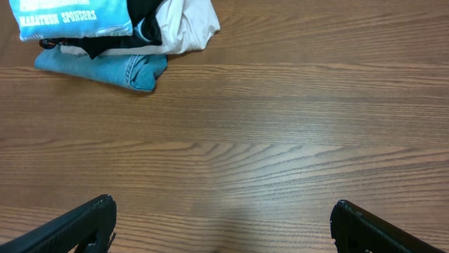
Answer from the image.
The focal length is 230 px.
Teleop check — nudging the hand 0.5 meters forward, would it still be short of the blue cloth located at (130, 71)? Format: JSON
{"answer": false}

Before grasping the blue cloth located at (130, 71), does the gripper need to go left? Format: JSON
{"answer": true}

